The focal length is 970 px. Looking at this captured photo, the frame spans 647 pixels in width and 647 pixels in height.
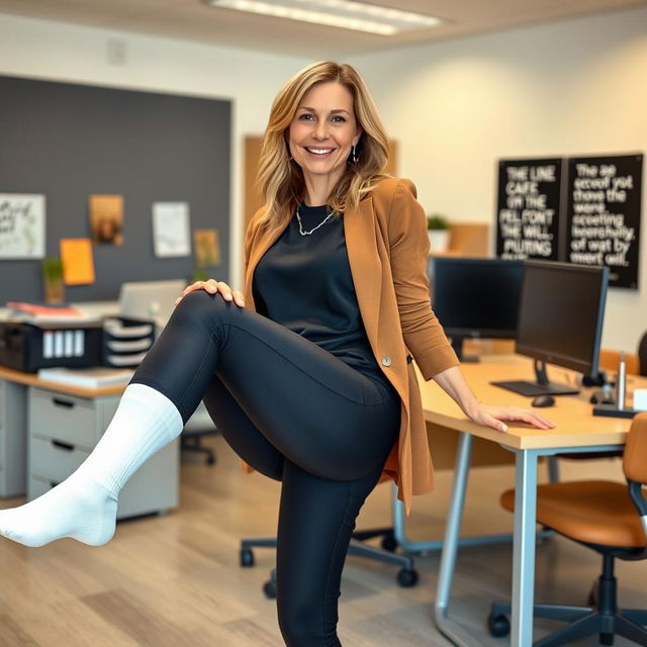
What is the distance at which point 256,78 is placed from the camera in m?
7.16

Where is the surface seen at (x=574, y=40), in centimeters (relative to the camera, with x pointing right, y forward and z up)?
(154, 595, 174)

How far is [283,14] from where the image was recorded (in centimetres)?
583

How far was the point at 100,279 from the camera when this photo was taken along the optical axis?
6.49 metres

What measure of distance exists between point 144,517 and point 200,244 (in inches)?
121

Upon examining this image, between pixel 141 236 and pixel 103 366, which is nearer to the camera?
pixel 103 366

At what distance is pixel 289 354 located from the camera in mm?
1806

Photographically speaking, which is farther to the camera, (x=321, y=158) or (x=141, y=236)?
(x=141, y=236)

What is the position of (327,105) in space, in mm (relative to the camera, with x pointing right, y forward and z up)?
(7, 2018, 454)

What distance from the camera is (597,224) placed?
5895 mm

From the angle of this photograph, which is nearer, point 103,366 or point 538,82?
point 103,366

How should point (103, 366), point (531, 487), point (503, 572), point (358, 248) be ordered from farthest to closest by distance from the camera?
1. point (103, 366)
2. point (503, 572)
3. point (531, 487)
4. point (358, 248)

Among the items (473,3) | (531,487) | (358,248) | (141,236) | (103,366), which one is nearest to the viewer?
(358,248)

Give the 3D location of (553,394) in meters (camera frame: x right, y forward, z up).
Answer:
(0.78, 3.29, -0.24)

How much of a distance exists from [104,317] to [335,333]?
3.09 m

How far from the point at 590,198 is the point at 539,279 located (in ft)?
8.52

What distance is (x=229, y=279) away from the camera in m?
7.20

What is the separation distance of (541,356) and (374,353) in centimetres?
167

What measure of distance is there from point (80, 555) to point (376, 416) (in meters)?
2.21

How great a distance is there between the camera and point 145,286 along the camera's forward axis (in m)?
5.36

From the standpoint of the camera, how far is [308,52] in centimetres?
714

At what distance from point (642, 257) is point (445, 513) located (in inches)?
84.6

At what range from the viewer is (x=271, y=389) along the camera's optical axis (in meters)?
1.80
